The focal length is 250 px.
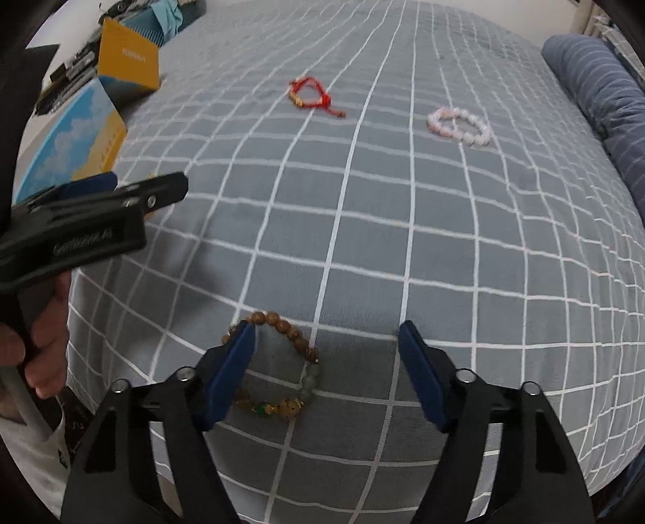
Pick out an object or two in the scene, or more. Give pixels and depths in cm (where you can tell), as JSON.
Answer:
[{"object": "bed", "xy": [403, 225], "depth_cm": 15.9}, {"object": "wooden bead bracelet", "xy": [277, 364]}]

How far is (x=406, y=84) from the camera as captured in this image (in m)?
0.254

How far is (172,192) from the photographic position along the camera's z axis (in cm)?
11.8

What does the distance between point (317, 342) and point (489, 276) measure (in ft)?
0.397

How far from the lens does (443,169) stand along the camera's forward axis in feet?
0.584

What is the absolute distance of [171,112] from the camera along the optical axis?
248 millimetres

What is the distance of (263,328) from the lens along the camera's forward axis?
13.7 cm

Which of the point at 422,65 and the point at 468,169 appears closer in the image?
the point at 468,169

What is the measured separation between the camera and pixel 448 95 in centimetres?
24.5

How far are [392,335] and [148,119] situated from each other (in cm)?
41.2

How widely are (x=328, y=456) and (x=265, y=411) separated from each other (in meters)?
0.042

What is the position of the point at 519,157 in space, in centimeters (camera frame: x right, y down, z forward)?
(20.5, -11.3, 19.0)

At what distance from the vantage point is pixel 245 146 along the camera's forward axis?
0.646 feet

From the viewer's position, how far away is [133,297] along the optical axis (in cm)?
14.7

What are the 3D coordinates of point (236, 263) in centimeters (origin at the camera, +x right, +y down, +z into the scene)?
(-6.1, 0.0, 15.6)

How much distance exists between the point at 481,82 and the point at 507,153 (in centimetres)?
24.3

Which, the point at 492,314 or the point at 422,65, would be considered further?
the point at 422,65

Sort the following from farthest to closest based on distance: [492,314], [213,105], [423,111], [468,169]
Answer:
[213,105]
[423,111]
[468,169]
[492,314]
